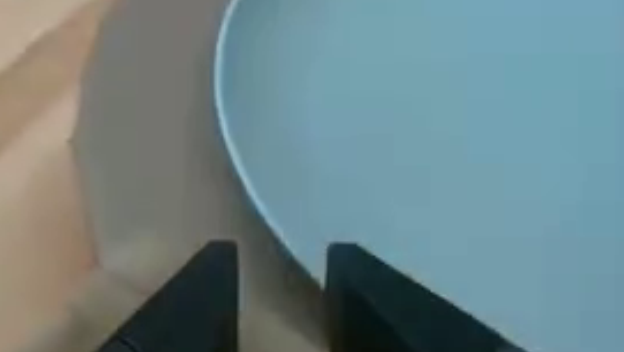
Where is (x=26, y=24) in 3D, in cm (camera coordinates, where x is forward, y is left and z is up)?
(30.8, 12.4, 6.6)

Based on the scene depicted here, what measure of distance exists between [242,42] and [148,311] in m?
0.233

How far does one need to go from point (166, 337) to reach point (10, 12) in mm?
279

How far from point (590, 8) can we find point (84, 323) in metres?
0.272

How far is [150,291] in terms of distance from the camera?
8.61 inches

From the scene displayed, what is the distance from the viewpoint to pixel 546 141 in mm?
300

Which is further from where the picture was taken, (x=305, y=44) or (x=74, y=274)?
(x=305, y=44)

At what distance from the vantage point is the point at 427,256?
0.844ft

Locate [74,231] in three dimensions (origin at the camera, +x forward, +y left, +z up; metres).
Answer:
(0.250, 0.082, -0.019)

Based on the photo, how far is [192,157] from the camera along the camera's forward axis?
0.275 meters

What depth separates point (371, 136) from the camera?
11.36 inches

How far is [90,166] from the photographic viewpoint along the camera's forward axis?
0.266 meters

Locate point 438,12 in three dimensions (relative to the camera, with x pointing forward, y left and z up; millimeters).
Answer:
(339, -55, 73)

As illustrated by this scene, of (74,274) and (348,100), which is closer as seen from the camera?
(74,274)

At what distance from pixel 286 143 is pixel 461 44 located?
0.099 metres

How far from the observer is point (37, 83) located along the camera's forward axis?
11.33 inches

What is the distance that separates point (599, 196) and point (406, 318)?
8.87 inches

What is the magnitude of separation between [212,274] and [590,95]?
0.264 m

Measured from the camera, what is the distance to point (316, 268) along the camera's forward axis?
23.8 centimetres

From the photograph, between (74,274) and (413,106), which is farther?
(413,106)

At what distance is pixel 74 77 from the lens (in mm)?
293
